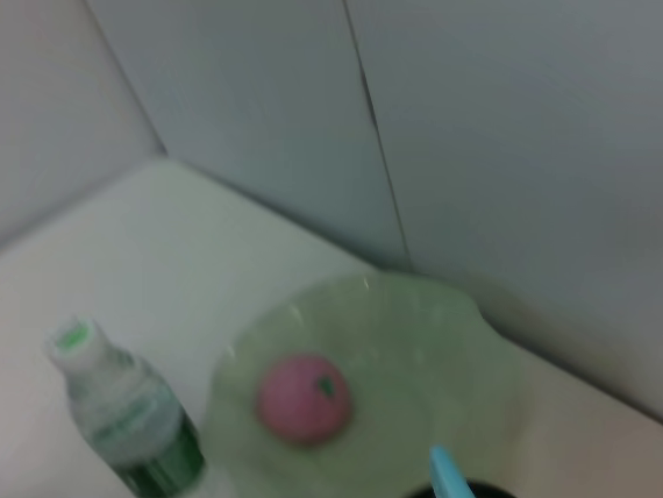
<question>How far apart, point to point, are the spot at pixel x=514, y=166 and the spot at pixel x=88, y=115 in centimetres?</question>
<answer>Approximately 54.9 centimeters</answer>
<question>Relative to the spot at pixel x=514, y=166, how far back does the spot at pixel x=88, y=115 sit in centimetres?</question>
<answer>Approximately 37.3 centimeters</answer>
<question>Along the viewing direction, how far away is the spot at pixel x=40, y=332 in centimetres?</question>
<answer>Approximately 68.4 centimeters</answer>
